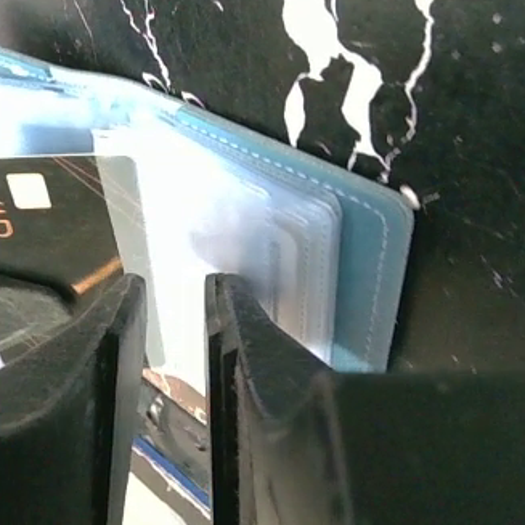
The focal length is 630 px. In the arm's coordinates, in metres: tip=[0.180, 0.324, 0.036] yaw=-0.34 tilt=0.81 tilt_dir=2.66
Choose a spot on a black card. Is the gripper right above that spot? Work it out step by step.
Black card: pixel (26, 215)
Where the gripper would land: (196, 267)
Gap right in the picture ≈ -0.041 m
Gap up in the picture ≈ 0.002 m
Picture right, in the arm's axes = (cos(yaw), sin(yaw)) = (cos(-0.34), sin(-0.34)) = (0.943, -0.333)
Picture up, in the arm's axes = (-sin(yaw), cos(yaw)) = (0.333, 0.943)
Move = gap right × picture right + gap up × picture up = -0.041 × (0.943, -0.333) + 0.002 × (0.333, 0.943) = (-0.038, 0.016) m
Target = tip + move = (0.180, 0.324) + (-0.038, 0.016) = (0.142, 0.340) m
Distance to move = √((-0.038)² + 0.016²) = 0.041 m
Lined up (within 0.02 m)? 0.041 ≥ 0.02, so no
